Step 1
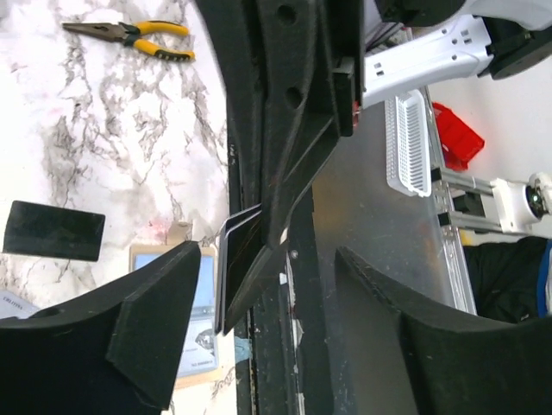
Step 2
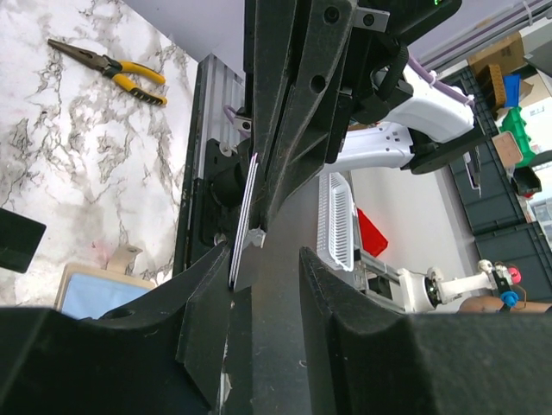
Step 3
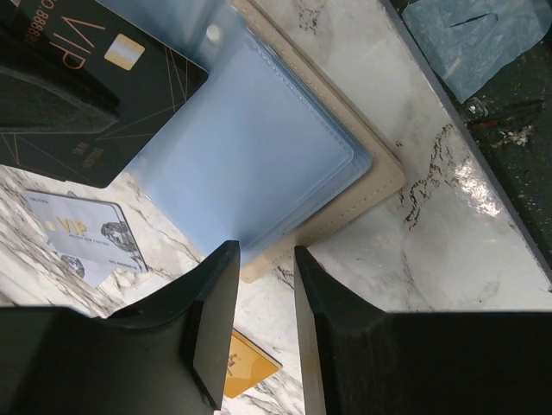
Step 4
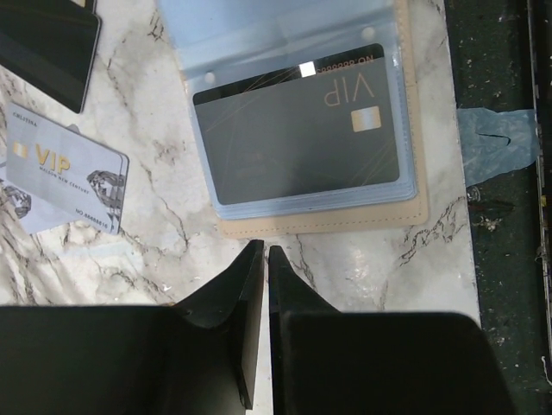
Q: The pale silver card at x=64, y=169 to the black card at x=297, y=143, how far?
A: A string stretched from the pale silver card at x=64, y=169 to the black card at x=297, y=143 would measure 153mm.
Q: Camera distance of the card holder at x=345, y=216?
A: Seen from the camera, the card holder at x=345, y=216 lies at a depth of 163mm.
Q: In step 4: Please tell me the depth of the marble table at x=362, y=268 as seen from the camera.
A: Seen from the camera, the marble table at x=362, y=268 lies at a depth of 170mm.
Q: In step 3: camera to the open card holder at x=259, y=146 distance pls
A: The estimated depth of the open card holder at x=259, y=146 from the camera is 128mm.
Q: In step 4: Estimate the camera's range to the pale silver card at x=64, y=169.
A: Judging by eye, the pale silver card at x=64, y=169 is 207mm from the camera.
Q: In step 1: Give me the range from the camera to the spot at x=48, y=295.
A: The spot at x=48, y=295 lies at roughly 331mm from the camera.
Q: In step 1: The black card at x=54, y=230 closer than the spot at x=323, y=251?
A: yes
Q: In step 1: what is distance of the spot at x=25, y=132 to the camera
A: The distance between the lens and the spot at x=25, y=132 is 356mm.
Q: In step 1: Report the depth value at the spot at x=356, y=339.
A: The estimated depth of the spot at x=356, y=339 from the camera is 106mm.
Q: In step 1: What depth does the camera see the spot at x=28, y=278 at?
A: The spot at x=28, y=278 is at a depth of 325mm.
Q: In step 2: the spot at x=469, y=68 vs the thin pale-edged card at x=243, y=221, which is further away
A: Comparing the spot at x=469, y=68 with the thin pale-edged card at x=243, y=221, the object at greater depth is the spot at x=469, y=68.
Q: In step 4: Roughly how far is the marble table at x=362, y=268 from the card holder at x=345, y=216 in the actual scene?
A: The marble table at x=362, y=268 and the card holder at x=345, y=216 are 29mm apart.
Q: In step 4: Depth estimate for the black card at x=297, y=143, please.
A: The depth of the black card at x=297, y=143 is 146mm.
